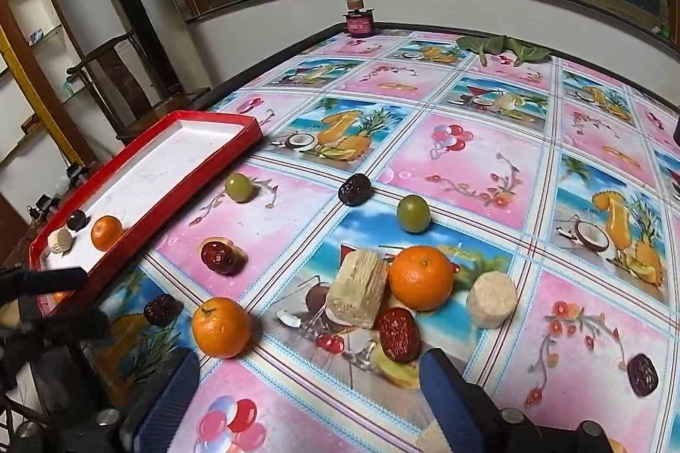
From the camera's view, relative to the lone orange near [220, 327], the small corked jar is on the right.
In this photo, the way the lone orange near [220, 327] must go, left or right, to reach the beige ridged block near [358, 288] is right.
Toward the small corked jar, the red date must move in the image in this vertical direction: up.
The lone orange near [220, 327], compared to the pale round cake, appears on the left side in the image.
